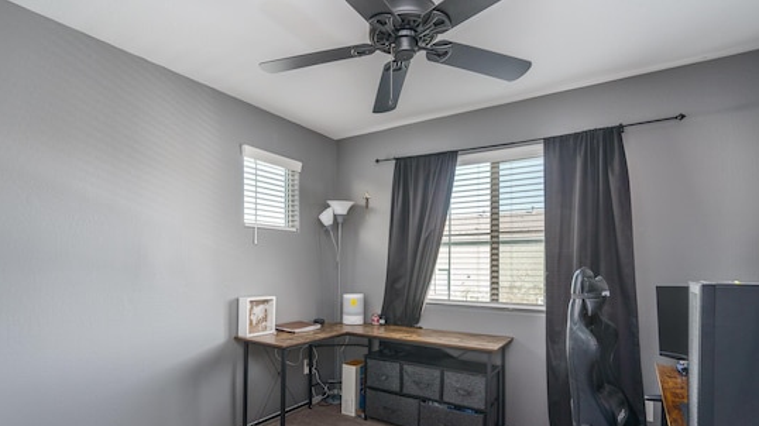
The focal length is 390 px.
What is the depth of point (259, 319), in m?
3.02
